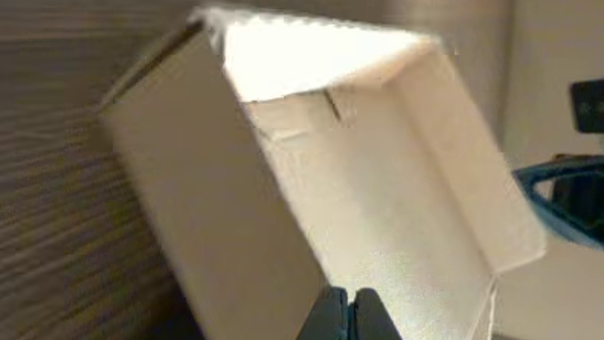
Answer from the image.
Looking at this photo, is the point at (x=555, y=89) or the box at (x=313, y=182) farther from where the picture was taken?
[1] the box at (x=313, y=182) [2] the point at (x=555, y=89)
2
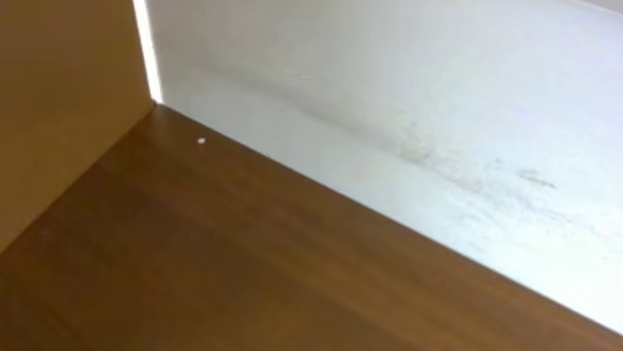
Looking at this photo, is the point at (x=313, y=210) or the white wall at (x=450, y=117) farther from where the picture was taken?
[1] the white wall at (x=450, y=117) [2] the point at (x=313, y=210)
2
